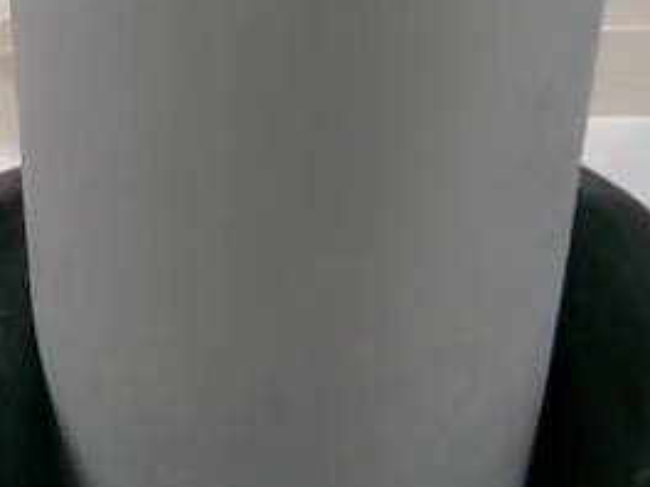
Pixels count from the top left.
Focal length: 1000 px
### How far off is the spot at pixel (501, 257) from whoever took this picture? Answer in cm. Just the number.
6

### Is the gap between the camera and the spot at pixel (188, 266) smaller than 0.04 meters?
no

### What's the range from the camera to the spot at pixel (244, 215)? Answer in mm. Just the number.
54

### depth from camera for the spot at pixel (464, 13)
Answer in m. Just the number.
0.05

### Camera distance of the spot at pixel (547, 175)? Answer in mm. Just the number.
59

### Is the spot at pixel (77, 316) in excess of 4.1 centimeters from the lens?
yes

